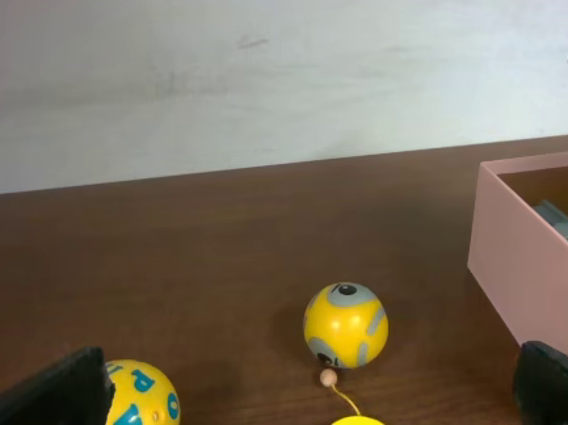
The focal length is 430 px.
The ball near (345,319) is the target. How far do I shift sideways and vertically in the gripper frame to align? 1.9 cm to the right; 10.5 cm down
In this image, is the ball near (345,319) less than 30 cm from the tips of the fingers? yep
